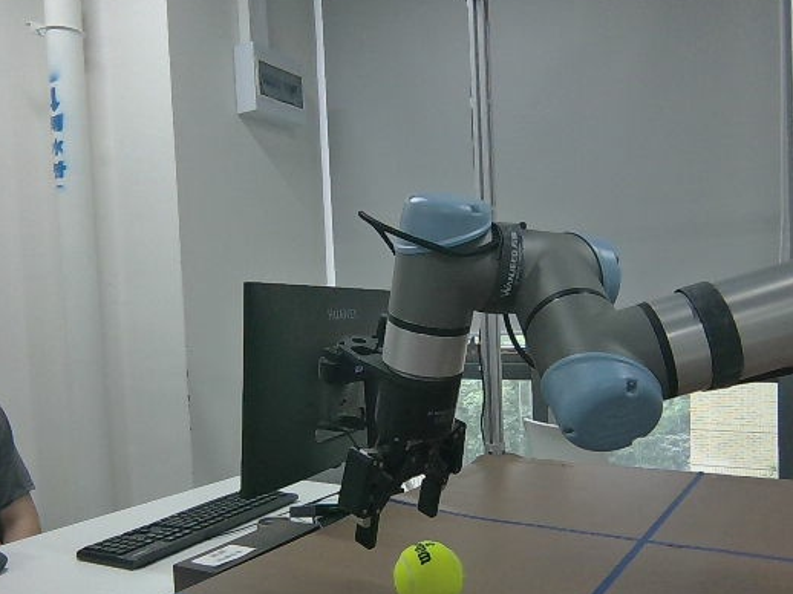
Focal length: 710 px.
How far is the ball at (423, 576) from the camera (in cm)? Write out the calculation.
Real span ≈ 6.7 cm
Edges: (394, 576), (463, 576)
Span in the image = 463 - 394 = 69 px
Distance from the camera = focal length × real span / span in the image = 710 × 6.7 / 69 = 68.9 cm
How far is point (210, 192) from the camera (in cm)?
240.2
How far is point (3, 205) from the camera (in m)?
2.393
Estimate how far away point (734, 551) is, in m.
0.834
